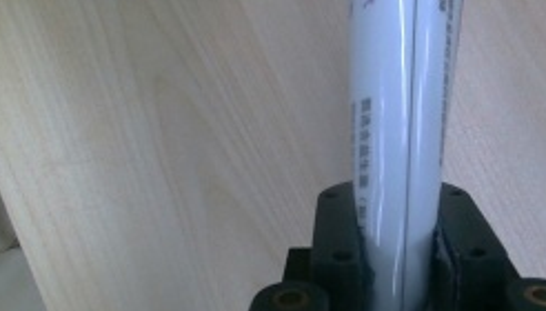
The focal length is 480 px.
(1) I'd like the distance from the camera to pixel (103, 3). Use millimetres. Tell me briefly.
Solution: 193 millimetres, roughly.
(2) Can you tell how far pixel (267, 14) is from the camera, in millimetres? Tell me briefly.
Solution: Pixel (267, 14) sits about 179 millimetres away.
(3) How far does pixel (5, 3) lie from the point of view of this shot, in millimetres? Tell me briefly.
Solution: About 202 millimetres from the camera.
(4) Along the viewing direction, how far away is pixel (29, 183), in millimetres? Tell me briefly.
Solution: About 189 millimetres.
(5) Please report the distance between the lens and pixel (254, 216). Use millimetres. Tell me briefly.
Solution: The depth is 169 millimetres.
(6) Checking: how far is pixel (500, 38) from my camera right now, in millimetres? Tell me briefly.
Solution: Somewhere near 159 millimetres.
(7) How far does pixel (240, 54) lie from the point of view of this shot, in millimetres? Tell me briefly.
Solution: About 179 millimetres.
